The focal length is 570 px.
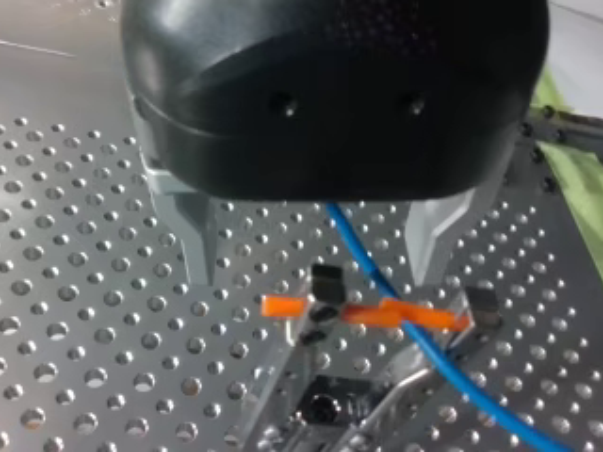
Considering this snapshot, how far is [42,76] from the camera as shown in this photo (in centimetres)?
34.8

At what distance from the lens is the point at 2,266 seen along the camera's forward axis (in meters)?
0.260

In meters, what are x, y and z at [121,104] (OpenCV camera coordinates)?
(-0.111, -0.075, 0.350)

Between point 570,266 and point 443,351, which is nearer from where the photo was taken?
point 443,351

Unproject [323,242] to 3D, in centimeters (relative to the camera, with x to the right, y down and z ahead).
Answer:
(1.2, 0.9, 31.9)

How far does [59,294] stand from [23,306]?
16 mm

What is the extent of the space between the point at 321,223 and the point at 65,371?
6.22 inches

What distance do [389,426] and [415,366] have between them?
0.89 inches

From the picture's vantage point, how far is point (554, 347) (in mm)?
313

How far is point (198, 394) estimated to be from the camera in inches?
9.54

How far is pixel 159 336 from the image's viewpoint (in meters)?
0.256

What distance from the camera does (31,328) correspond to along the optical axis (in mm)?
241

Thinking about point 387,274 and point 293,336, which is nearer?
point 293,336

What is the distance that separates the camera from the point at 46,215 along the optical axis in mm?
282

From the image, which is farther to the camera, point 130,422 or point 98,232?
point 98,232

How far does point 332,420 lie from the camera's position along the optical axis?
12.1 cm

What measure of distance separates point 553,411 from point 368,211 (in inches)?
5.61

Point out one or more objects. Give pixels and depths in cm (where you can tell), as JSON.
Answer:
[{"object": "blue cable", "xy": [362, 258]}, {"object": "orange-tabbed fork clip", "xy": [366, 315], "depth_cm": 9.2}]
